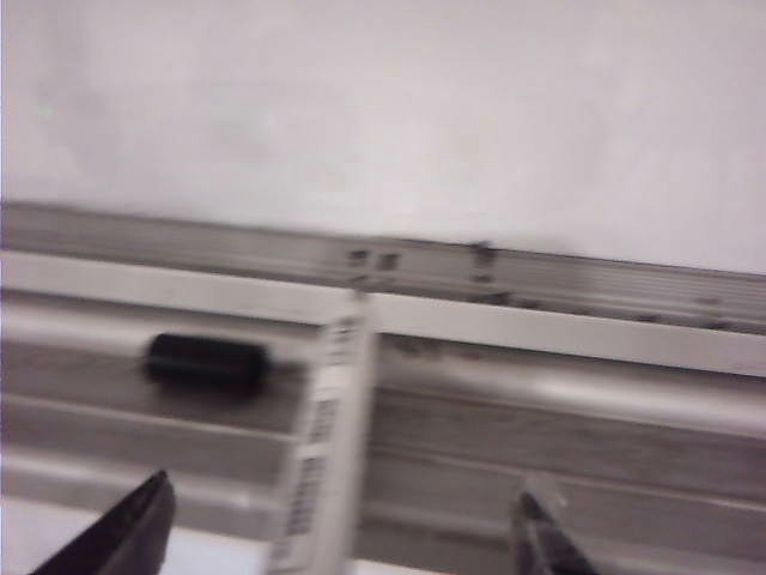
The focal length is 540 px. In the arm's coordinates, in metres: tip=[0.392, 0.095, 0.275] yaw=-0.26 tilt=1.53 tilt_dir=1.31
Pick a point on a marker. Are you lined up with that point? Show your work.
Marker: at (324, 443)
Spot straight below the gripper: (344, 506)
Offset right in the picture ≈ -0.004 m
Offset up in the picture ≈ 0.007 m
Picture right, in the arm's axes = (cos(yaw), sin(yaw)) = (cos(-0.26), sin(-0.26)) = (0.966, -0.257)
Picture up, in the arm's axes = (-sin(yaw), cos(yaw)) = (0.257, 0.966)
Move = offset right × picture right + offset up × picture up = -0.004 × (0.966, -0.257) + 0.007 × (0.257, 0.966) = (-0.002, 0.008) m
Goal = tip + move = (0.392, 0.095) + (-0.002, 0.008) = (0.390, 0.103) m
Length of the move = √((-0.002)² + 0.008²) = 0.008 m
Lined up (within 0.02 m)? 0.008 < 0.02, so yes
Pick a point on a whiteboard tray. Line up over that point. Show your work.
Whiteboard tray: at (575, 418)
Spot straight below the gripper: (344, 506)
Offset right in the picture ≈ 0.059 m
Offset up in the picture ≈ 0.038 m
Picture right, in the arm's axes = (cos(yaw), sin(yaw)) = (cos(-0.26), sin(-0.26)) = (0.966, -0.257)
Picture up, in the arm's axes = (-sin(yaw), cos(yaw)) = (0.257, 0.966)
Move = offset right × picture right + offset up × picture up = 0.059 × (0.966, -0.257) + 0.038 × (0.257, 0.966) = (0.067, 0.022) m
Goal = tip + move = (0.392, 0.095) + (0.067, 0.022) = (0.459, 0.117) m
Length of the move = √(0.067² + 0.022²) = 0.071 m
Lined up before moving (within 0.02 m)? 0.071 ≥ 0.02, so no
